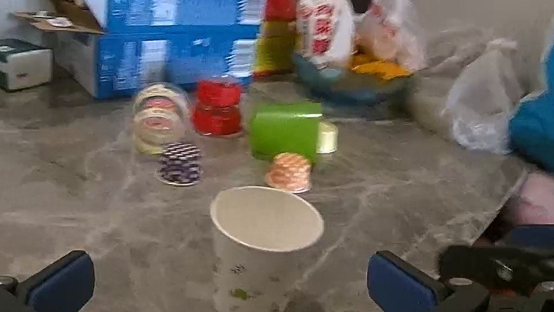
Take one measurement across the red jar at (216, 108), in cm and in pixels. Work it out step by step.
True size ≈ 7.5 cm
Endpoints: (216, 135), (217, 78)
Size in pixels = √((217 - 216)² + (135 - 78)²) = 57 px
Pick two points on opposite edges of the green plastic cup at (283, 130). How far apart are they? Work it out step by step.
True size ≈ 8.2 cm
Endpoints: (249, 128), (318, 132)
Size in pixels = √((318 - 249)² + (132 - 128)²) = 69 px
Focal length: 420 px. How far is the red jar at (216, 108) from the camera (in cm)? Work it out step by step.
Depth = focal length · true size / size in pixels = 420 · 7.5 / 57 = 55.3 cm
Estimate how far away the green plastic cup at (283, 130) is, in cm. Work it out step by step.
Depth = focal length · true size / size in pixels = 420 · 8.2 / 69 = 49.9 cm
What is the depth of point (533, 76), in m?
0.723
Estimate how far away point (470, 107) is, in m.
0.653
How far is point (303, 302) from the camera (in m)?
0.307
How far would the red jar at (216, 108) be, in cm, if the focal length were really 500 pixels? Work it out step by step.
Depth = focal length · true size / size in pixels = 500 · 7.5 / 57 = 65.8 cm
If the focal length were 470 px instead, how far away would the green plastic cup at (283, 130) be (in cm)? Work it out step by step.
Depth = focal length · true size / size in pixels = 470 · 8.2 / 69 = 55.9 cm
